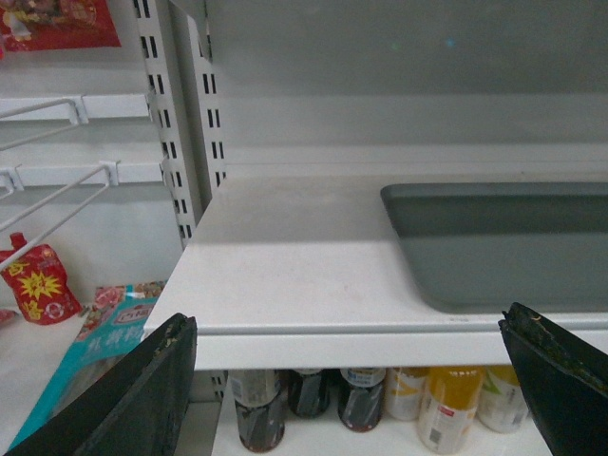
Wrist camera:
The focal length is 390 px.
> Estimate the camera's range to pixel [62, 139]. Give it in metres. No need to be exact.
About 0.57m.
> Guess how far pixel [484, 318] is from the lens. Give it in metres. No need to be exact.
About 0.32m.
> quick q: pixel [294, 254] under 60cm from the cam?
Yes.
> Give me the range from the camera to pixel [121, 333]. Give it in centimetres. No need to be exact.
About 60cm.
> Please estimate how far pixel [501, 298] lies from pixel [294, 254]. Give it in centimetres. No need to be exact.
About 21cm.
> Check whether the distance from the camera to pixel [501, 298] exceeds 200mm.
Yes.
